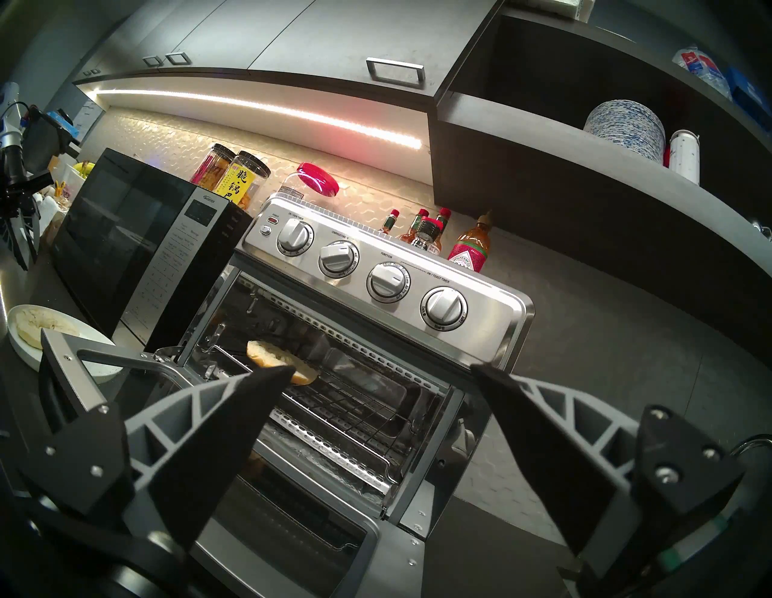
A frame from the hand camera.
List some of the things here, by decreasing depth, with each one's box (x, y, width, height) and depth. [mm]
1. red plastic lid: [297, 162, 42, 35]; 729 mm
2. jar with yellow label: [214, 151, 57, 59]; 691 mm
3. sauce bottle: [448, 211, 44, 61]; 534 mm
4. blue and white container: [584, 100, 82, 64]; 457 mm
5. black microwave: [52, 148, 200, 203]; 436 mm
6. bread slice: [247, 341, 71, 44]; 396 mm
7. silver toaster oven: [45, 193, 488, 405]; 294 mm

